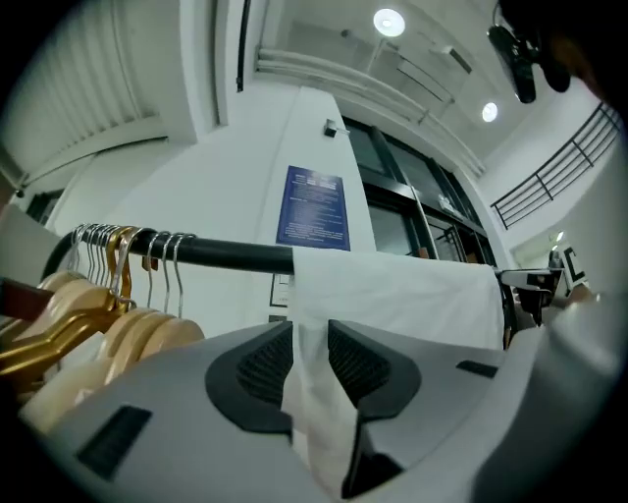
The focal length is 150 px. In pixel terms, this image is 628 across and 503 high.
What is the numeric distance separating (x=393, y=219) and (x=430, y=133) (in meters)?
2.977

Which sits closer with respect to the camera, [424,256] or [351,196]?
[424,256]

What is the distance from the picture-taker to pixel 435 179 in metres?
2.512

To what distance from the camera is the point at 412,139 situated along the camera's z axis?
2.338 metres

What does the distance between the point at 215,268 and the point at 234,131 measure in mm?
938

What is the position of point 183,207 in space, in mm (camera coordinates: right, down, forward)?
(-541, -171, 496)

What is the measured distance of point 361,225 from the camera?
26.62 inches

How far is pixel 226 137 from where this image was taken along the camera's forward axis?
0.734 m

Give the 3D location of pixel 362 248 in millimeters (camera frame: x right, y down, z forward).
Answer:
(217, -3, 625)

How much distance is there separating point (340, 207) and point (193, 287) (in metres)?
0.666

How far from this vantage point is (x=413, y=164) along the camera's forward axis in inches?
94.05

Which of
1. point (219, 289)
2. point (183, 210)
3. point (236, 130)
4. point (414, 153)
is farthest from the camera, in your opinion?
point (414, 153)

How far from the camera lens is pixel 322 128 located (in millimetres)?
1014

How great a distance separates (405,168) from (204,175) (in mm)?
2865

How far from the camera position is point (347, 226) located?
0.646 meters

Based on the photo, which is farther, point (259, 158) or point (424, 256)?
point (259, 158)

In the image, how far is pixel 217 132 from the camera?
2.433ft
